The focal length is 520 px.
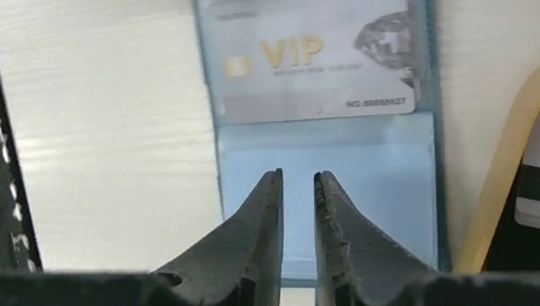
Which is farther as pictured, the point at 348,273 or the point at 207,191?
the point at 207,191

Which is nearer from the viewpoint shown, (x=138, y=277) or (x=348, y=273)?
(x=138, y=277)

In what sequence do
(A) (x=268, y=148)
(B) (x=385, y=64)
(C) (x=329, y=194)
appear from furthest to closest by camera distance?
1. (A) (x=268, y=148)
2. (B) (x=385, y=64)
3. (C) (x=329, y=194)

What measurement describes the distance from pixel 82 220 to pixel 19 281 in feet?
0.876

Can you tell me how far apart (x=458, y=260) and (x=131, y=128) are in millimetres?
165

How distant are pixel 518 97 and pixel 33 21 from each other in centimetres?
22.9

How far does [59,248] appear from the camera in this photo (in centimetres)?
29.9

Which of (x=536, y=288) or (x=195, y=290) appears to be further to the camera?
(x=195, y=290)

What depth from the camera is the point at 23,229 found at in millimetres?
302

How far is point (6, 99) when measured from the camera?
0.919 ft

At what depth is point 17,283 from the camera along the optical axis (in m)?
0.036

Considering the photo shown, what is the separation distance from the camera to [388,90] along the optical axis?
8.30 inches

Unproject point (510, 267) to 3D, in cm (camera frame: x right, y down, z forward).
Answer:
(9.3, 4.4, 19.9)

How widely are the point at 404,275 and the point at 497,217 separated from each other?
0.119 metres

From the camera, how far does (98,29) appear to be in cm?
25.2

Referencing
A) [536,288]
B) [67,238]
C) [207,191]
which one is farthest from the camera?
[67,238]

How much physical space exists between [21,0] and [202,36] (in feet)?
0.334

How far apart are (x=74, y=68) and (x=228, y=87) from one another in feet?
0.281

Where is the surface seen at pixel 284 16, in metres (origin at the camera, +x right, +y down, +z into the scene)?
(0.006, -0.056, 0.212)

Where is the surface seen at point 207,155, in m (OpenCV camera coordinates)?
(-0.030, 0.001, 0.255)

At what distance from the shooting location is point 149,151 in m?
0.264

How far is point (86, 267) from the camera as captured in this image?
297 mm

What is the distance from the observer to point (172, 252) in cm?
27.7
